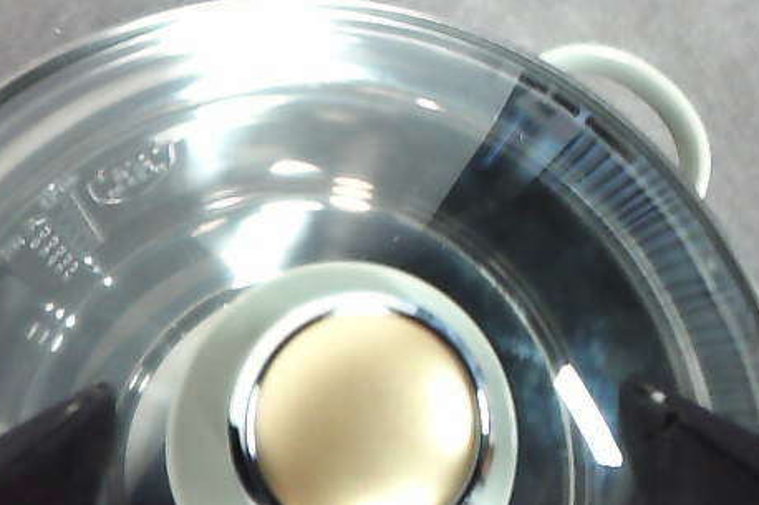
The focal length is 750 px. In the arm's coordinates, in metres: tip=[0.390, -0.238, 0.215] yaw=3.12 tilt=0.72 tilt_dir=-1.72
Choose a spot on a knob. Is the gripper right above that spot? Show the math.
Knob: pixel (362, 431)
Where the gripper would land: (371, 435)
Offset right in the image ≈ -0.002 m
Offset up in the image ≈ 0.000 m
Image right, in the arm's axes = (cos(yaw), sin(yaw)) = (cos(3.12), sin(3.12)) = (-1.000, 0.022)
Image up, in the arm's axes = (-sin(yaw), cos(yaw)) = (-0.022, -1.000)
Move = offset right × image right + offset up × image up = -0.002 × (-1.000, 0.022) + 0.000 × (-0.022, -1.000) = (0.002, 0.000) m
New position = tip + move = (0.390, -0.238) + (0.002, 0.000) = (0.392, -0.238) m
Distance to move = √(0.002² + 0.000²) = 0.002 m
Lined up (within 0.02 m)? 0.002 < 0.02, so yes
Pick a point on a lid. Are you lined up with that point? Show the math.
Lid: pixel (323, 120)
Where the gripper would land: (371, 435)
Offset right in the image ≈ -0.006 m
Offset up in the image ≈ 0.098 m
Image right, in the arm's axes = (cos(yaw), sin(yaw)) = (cos(3.12), sin(3.12)) = (-1.000, 0.022)
Image up, in the arm's axes = (-sin(yaw), cos(yaw)) = (-0.022, -1.000)
Move = offset right × image right + offset up × image up = -0.006 × (-1.000, 0.022) + 0.098 × (-0.022, -1.000) = (0.004, -0.098) m
New position = tip + move = (0.390, -0.238) + (0.004, -0.098) = (0.394, -0.336) m
Distance to move = √(0.004² + (-0.098)²) = 0.098 m
Lined up (within 0.02 m)? 0.098 ≥ 0.02, so no
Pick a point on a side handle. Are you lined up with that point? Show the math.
Side handle: pixel (667, 95)
Where the gripper would land: (371, 435)
Offset right in the image ≈ 0.100 m
Offset up in the image ≈ 0.110 m
Image right, in the arm's axes = (cos(yaw), sin(yaw)) = (cos(3.12), sin(3.12)) = (-1.000, 0.022)
Image up, in the arm's axes = (-sin(yaw), cos(yaw)) = (-0.022, -1.000)
Move = offset right × image right + offset up × image up = 0.100 × (-1.000, 0.022) + 0.110 × (-0.022, -1.000) = (-0.102, -0.108) m
New position = tip + move = (0.390, -0.238) + (-0.102, -0.108) = (0.288, -0.346) m
Distance to move = √((-0.102)² + (-0.108)²) = 0.149 m
Lined up (within 0.02 m)? 0.149 ≥ 0.02, so no
